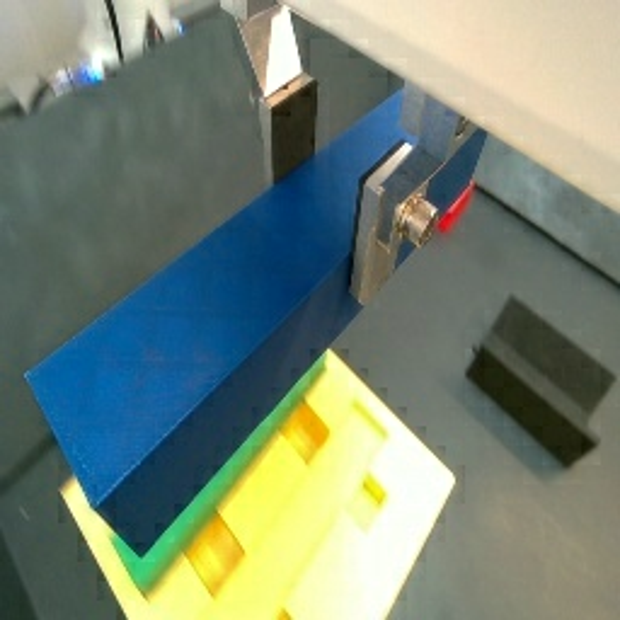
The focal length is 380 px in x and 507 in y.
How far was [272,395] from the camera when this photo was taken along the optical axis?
12.5 centimetres

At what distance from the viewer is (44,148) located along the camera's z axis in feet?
1.176

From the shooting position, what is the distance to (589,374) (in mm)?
400

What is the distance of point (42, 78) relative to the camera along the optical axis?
0.645m

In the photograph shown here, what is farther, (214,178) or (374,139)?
(214,178)

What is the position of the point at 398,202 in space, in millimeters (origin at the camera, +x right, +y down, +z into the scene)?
(26, -23, 104)

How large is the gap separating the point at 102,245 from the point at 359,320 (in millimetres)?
290

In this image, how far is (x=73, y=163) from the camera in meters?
0.374

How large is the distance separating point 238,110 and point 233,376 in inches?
17.00

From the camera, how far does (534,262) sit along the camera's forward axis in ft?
1.670

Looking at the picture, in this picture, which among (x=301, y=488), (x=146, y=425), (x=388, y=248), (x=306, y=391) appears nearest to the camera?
(x=146, y=425)

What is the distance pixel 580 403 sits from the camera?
15.99 inches

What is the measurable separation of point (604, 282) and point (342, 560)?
1.500 feet

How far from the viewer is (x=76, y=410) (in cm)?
9.4

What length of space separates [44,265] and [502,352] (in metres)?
0.490

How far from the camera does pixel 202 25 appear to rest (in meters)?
0.443

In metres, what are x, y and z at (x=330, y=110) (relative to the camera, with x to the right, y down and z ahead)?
(0.041, -0.226, 0.563)

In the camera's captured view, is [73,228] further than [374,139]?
Yes

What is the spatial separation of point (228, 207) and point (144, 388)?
397mm

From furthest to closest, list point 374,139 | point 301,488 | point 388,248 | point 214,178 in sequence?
point 214,178, point 301,488, point 374,139, point 388,248

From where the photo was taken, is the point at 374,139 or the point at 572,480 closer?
the point at 374,139

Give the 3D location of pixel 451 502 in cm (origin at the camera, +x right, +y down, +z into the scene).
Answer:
(14.3, 13.7, 36.2)

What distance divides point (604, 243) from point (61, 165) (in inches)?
25.53
